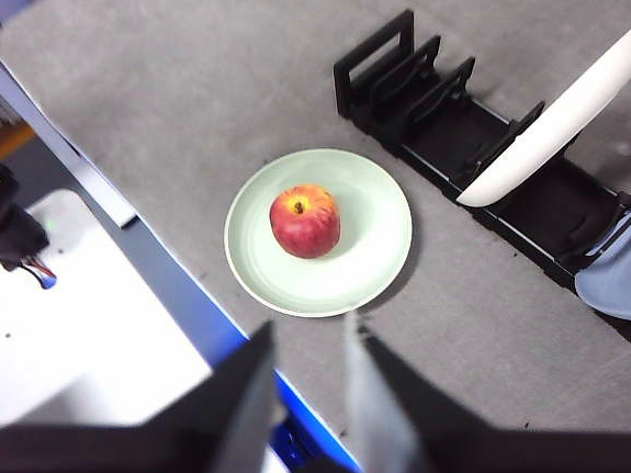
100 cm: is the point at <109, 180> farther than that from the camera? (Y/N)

N

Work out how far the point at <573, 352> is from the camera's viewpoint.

46 cm

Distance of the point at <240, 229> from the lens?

54 cm

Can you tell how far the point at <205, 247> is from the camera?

55 cm

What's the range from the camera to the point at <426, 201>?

55 cm

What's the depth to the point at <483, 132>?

57 cm

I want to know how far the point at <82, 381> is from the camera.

50 cm

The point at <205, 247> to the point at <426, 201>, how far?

25 cm

